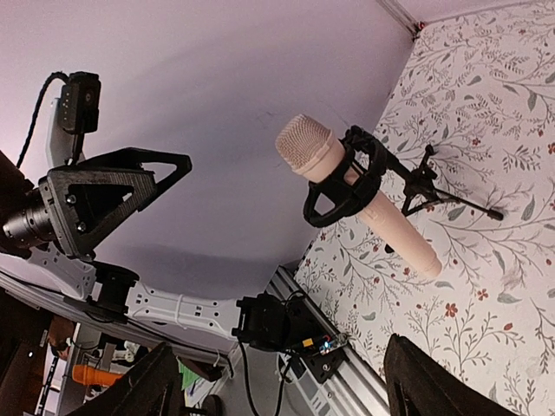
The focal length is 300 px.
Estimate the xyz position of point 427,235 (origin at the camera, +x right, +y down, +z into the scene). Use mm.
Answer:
(217, 42, 397)

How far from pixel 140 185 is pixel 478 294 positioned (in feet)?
1.217

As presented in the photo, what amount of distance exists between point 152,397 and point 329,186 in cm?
20.9

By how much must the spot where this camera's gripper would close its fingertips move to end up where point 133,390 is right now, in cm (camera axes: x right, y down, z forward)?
(-4.0, -0.3, -3.2)

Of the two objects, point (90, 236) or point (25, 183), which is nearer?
point (90, 236)

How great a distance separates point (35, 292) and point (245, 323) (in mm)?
484

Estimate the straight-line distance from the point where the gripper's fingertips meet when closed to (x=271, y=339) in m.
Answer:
0.359

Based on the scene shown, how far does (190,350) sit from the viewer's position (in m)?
0.655

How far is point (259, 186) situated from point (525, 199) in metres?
0.502

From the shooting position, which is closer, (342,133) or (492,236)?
(492,236)

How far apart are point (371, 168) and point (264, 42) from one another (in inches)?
18.31

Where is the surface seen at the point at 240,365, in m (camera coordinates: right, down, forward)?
(-0.093, 0.387, 0.647)

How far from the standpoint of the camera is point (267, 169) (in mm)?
636

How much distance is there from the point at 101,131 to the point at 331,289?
20.90 inches

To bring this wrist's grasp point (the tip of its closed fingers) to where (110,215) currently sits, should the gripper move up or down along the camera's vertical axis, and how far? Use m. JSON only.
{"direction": "up", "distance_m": 0.046}

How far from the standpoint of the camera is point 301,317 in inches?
20.27

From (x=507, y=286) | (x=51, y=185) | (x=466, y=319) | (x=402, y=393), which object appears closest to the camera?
(x=402, y=393)

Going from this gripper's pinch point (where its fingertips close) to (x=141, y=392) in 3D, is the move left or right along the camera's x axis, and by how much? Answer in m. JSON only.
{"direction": "left", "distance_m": 0.040}

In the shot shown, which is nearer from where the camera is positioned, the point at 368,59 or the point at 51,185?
the point at 51,185

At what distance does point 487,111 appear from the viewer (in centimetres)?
36.9

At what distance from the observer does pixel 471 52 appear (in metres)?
0.431

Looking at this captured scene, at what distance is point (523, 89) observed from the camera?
317mm

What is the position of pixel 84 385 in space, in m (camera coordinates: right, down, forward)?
(-0.491, 0.451, 0.539)

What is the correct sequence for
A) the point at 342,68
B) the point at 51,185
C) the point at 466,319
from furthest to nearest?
the point at 342,68 > the point at 466,319 > the point at 51,185

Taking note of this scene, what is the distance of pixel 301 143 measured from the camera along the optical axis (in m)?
0.233

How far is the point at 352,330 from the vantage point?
17.10 inches

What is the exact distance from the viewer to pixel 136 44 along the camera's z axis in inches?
18.35
